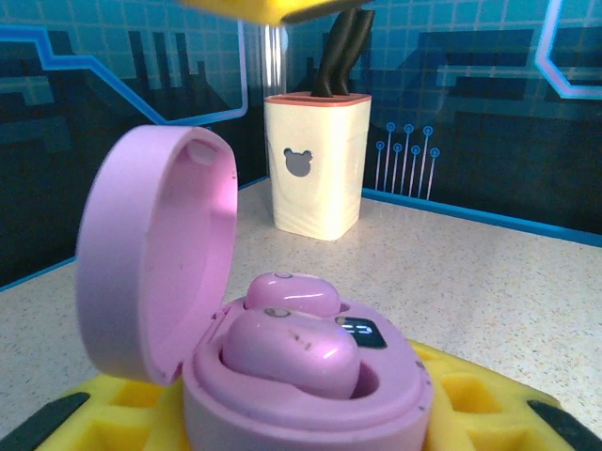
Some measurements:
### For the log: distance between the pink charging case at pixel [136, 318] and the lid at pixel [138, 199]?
14 mm.

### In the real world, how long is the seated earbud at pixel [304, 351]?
23 mm.

